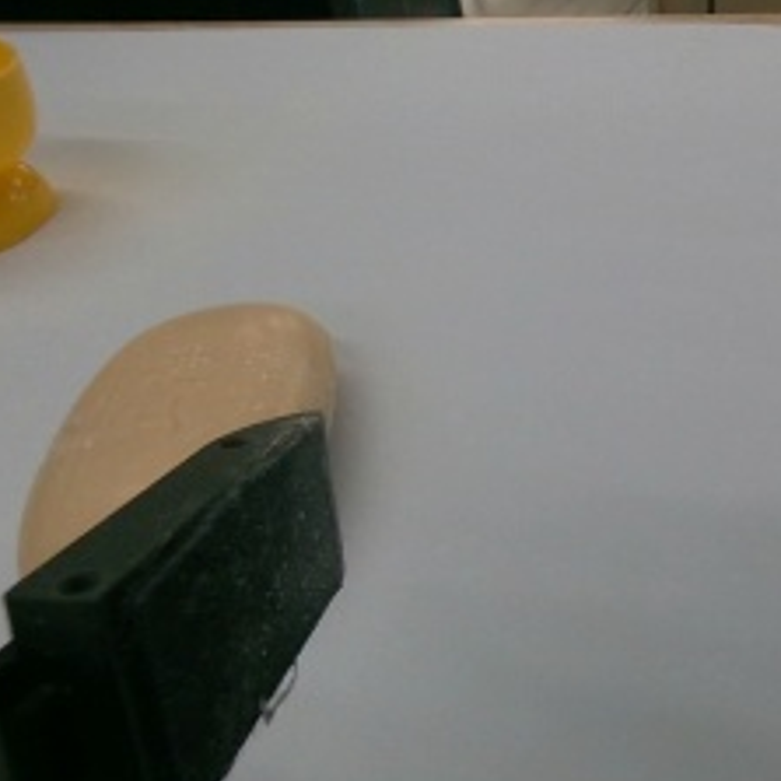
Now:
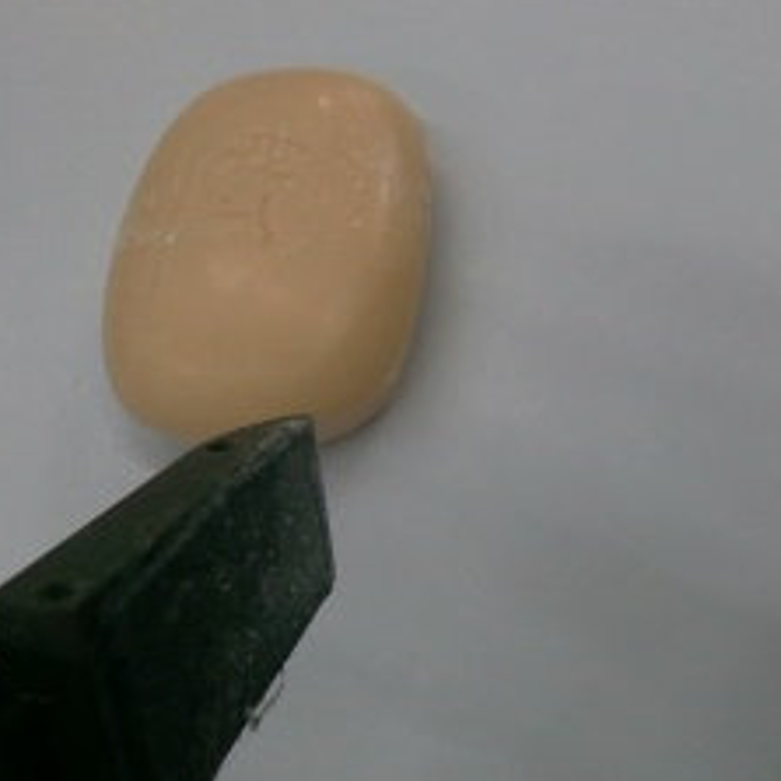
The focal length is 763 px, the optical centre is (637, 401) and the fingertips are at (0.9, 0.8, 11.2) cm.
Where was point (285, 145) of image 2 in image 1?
[199, 357]
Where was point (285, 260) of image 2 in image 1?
[188, 442]
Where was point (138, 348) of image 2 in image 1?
[46, 536]
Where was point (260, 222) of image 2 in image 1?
[170, 417]
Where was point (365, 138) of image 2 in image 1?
[273, 343]
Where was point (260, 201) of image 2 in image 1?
[172, 401]
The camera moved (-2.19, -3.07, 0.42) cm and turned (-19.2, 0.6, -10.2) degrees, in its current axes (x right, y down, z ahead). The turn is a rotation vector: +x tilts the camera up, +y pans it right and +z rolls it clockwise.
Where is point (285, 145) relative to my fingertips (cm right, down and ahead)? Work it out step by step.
Same point in image 1: (199, 357)
Lens distortion: small
Corrected for the turn = (199, 357) rotated by (19.2, -0.6, 10.2) degrees = (184, -5)
Disparity in y = -5 - 145 = -150 px
Pixels from centre = -5 - 401 = -406 px
Depth = (focal length × move down - pixels from centre × move ahead) / disparity = (763 × (-3.07) - (-406) × 0.42) / (-150) = (-2342.41 - (-170.52)) / (-150) = -2171.89 / (-150) = 14.5 cm
Right of the camera = (x - centre x) × depth / focal length = (285 - 637) × 14.5 / 763 = -6.7 cm
Down from the camera = (y - centre y) × depth / focal length = (145 - 401) × 14.5 / 763 = -4.9 cm
From the fingertips = (right, down, depth) - fingertips = (-6.7, -4.9, 14.5) - (0.9, 0.8, 11.2) = (-7.6, -5.7, 3.3) cm
Would closing now pinch that exact spot? no
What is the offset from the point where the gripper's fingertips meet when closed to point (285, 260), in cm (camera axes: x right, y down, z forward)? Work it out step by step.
Same point in image 1: (188, 442)
Lens distortion: small
Corrected for the turn = (188, 442) rotated by (19.2, -0.6, 10.2) degrees = (174, 93)
Disparity in y = 93 - 260 = -167 px
Pixels from centre = 93 - 401 = -308 px
Depth = (focal length × move down - pixels from centre × move ahead) / disparity = (763 × (-3.07) - (-308) × 0.42) / (-167) = (-2342.41 - (-129.36)) / (-167) = -2213.05 / (-167) = 13.3 cm
Right of the camera = (x - centre x) × depth / focal length = (285 - 637) × 13.3 / 763 = -6.1 cm
Down from the camera = (y - centre y) × depth / focal length = (260 - 401) × 13.3 / 763 = -2.5 cm
From the fingertips = (right, down, depth) - fingertips = (-6.1, -2.5, 13.3) - (0.9, 0.8, 11.2) = (-7.0, -3.3, 2.1) cm
Would closing now pinch that exact spot? no
